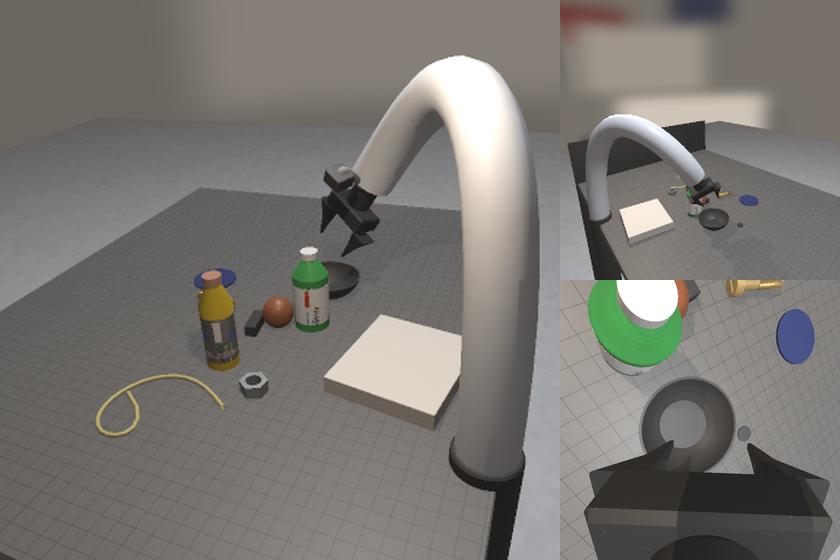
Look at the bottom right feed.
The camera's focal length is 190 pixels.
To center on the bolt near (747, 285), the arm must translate right.
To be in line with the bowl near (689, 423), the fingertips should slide thirty-two millimetres to the left.
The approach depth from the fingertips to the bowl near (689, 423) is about ninety-eight millimetres.
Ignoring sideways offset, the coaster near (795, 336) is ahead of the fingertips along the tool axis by two hundred twenty millimetres.
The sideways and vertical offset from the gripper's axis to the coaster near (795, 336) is one hundred forty-three millimetres to the right and eighty-eight millimetres up.
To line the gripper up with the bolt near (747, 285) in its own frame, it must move one hundred fifty-two millimetres up.
